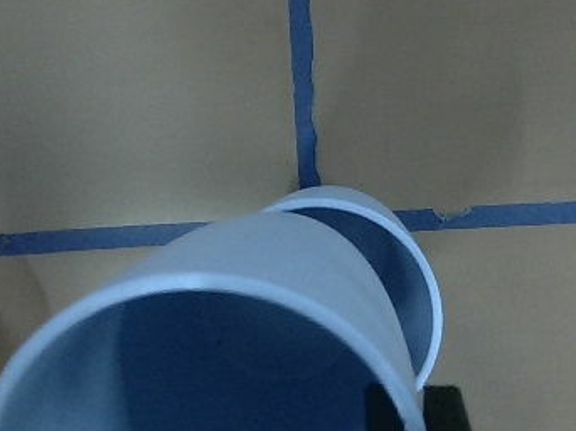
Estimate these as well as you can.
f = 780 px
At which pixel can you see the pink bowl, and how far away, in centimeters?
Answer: I can't answer that: there isn't a pink bowl in the photo.
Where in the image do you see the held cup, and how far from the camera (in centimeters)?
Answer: 192,411, 22 centimetres
